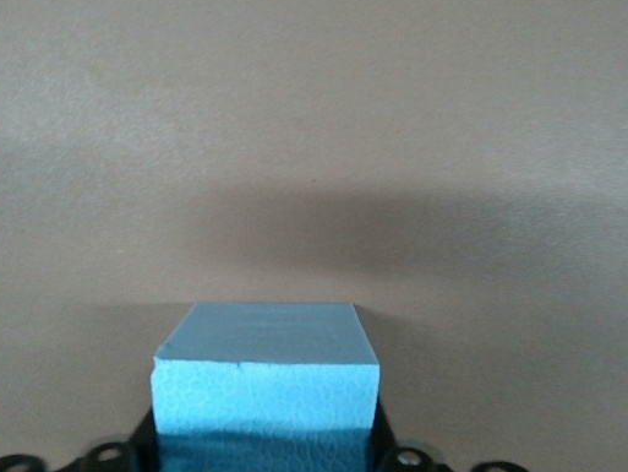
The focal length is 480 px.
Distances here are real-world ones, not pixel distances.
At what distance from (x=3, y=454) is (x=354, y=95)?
0.624 ft

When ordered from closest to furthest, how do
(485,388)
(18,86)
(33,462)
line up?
(33,462) < (18,86) < (485,388)

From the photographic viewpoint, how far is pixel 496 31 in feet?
0.568

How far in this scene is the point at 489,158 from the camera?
0.177m

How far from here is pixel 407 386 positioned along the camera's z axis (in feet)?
0.602

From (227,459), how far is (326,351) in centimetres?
4.0

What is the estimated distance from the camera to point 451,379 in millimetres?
185

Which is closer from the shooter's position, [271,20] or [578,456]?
[271,20]

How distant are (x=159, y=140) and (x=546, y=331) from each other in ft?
0.535

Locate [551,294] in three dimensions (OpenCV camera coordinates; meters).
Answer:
(0.091, 0.023, 0.184)

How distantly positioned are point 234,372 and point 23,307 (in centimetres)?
10.0

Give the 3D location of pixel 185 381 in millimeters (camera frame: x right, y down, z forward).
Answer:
(-34, 38, 122)

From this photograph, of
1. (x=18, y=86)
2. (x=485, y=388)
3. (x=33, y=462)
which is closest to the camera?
(x=33, y=462)

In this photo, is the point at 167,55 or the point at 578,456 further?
the point at 578,456

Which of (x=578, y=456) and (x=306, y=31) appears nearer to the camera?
(x=306, y=31)

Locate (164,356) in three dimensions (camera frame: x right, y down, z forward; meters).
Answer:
(-0.040, 0.032, 0.124)

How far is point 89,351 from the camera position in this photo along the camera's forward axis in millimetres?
174

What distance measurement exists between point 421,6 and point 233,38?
67mm

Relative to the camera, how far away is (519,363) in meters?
0.186

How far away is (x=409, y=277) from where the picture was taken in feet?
0.589

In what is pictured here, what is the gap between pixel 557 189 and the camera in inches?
7.10

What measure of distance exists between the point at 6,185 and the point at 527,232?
19.2 centimetres

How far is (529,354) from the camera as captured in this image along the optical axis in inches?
7.32
